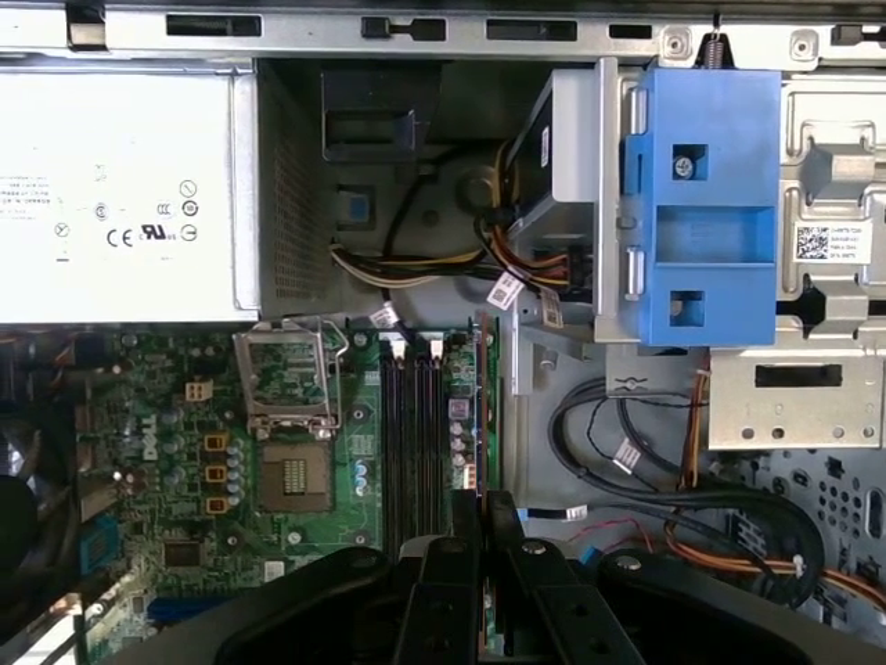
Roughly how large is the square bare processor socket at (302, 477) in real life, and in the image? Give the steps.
Physical size: about 4.0 cm
Edge pixels: (260, 477), (330, 477)
Size in the image = 330 - 260 = 70 px
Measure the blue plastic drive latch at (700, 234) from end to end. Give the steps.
Physical size: about 8.1 cm
Edge pixels: (699, 345), (703, 69)
Size in the image = sqrt((703 - 699)^2 + (345 - 69)^2) = 276 px
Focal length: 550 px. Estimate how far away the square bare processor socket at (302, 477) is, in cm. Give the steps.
Distance = focal length * physical size / size in the image = 550 * 4.0 / 70 = 31.4 cm
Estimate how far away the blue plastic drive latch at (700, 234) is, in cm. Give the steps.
Distance = focal length * physical size / size in the image = 550 * 8.1 / 276 = 16.1 cm
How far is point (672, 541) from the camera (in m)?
0.308
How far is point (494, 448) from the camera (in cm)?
32.6
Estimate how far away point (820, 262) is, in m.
0.172
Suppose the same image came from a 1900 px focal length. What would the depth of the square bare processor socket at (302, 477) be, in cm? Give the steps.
Distance = focal length * physical size / size in the image = 1900 * 4.0 / 70 = 108.6 cm
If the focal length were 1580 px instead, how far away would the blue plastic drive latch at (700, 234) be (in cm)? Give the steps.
Distance = focal length * physical size / size in the image = 1580 * 8.1 / 276 = 46.4 cm
